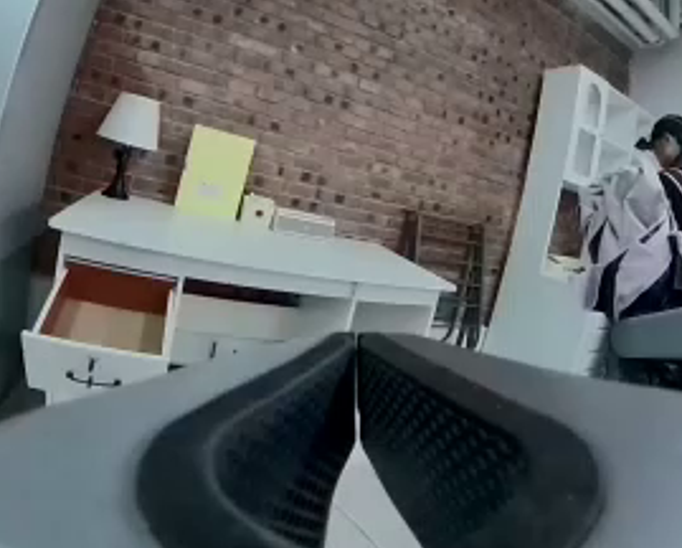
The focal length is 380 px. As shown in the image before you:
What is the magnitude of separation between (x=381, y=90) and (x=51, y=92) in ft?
4.233

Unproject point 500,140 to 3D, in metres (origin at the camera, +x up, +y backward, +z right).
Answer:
(0.693, -1.906, 0.886)

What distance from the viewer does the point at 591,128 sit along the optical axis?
1782mm

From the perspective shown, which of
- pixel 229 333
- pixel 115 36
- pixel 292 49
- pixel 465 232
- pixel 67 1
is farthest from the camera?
pixel 465 232

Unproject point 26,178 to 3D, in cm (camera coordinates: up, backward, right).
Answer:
(21.8, -94.1, -93.9)

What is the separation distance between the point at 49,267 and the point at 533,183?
2.301 metres

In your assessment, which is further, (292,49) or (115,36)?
(292,49)

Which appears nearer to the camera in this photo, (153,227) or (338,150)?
(153,227)

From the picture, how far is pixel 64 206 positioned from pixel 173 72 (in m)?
0.651

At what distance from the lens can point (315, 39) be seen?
136.7 centimetres

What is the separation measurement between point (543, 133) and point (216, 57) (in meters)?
1.739

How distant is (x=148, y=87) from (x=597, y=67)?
2.807 metres

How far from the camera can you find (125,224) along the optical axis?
3.160 feet

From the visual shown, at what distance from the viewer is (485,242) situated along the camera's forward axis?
6.787 ft

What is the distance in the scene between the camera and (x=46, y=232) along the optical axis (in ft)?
4.088

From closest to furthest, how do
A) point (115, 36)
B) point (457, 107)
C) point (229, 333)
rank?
point (115, 36)
point (229, 333)
point (457, 107)

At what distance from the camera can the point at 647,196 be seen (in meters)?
0.224

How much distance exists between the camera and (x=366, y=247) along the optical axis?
1.646 metres

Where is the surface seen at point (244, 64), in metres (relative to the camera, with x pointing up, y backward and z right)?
(0.793, -1.306, -0.389)

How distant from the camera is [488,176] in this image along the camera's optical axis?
1939 millimetres

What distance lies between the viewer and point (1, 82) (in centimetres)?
61.0

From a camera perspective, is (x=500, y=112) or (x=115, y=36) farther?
(x=500, y=112)

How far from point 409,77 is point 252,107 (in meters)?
0.756
